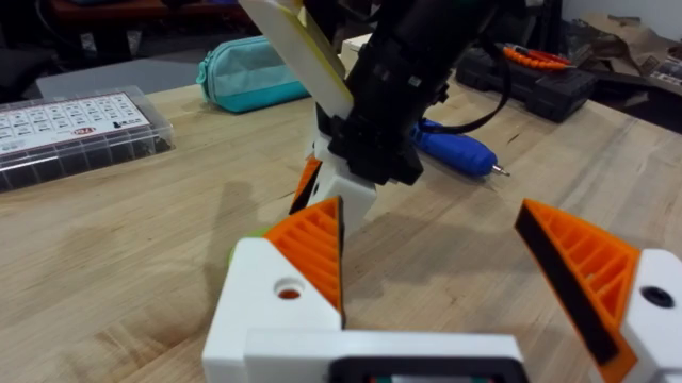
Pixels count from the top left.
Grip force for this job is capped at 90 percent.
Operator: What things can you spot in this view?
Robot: I can see a teal zip pouch, a clear parts box, a blue pen-shaped tool, a black case, a black and white robot arm, and white and orange gripper fingers on a wooden table.
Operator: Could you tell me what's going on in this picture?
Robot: A gripper with white and orange fingers looks across a wooden table where another robot arm reaches down, with a pouch, a parts box and tools lying around.
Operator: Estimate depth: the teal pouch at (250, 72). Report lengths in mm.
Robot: About 573 millimeters from the camera.
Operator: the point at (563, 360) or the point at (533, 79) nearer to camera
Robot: The point at (563, 360) is the nearer one.
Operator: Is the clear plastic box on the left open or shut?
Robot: Shut
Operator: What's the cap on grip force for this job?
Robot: The grip force is capped at 90 percent.
